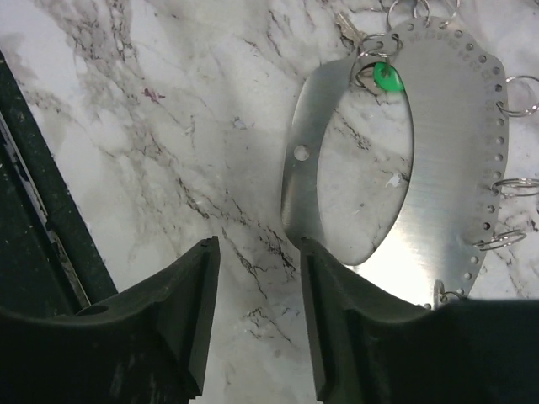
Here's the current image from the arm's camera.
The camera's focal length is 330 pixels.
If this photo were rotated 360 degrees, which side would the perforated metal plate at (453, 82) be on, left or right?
Right.
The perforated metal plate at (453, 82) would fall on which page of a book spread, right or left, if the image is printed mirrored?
Left.
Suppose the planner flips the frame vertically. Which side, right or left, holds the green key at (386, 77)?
Right.
